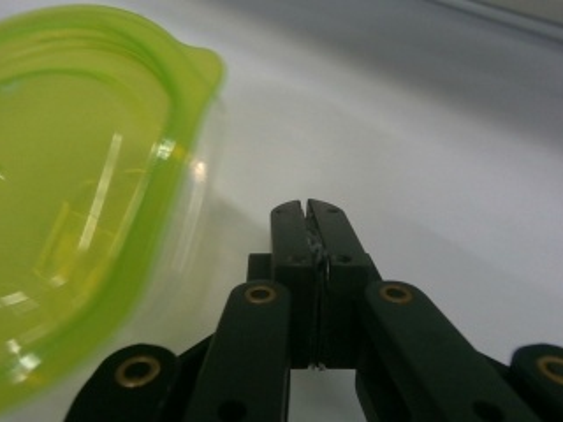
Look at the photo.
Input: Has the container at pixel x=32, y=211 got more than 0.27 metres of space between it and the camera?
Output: no
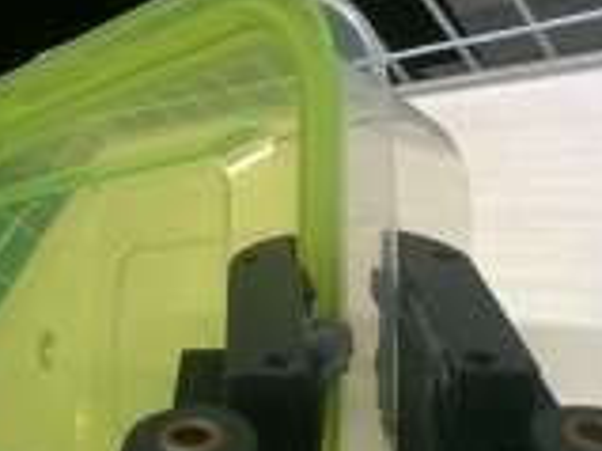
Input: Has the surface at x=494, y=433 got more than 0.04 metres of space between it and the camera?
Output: yes
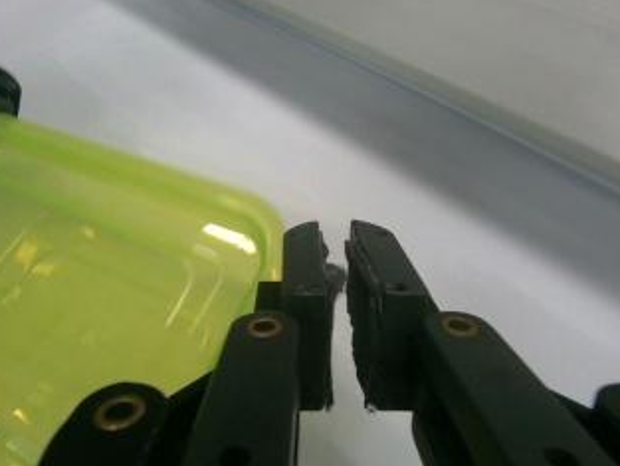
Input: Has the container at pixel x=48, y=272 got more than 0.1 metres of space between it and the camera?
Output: yes
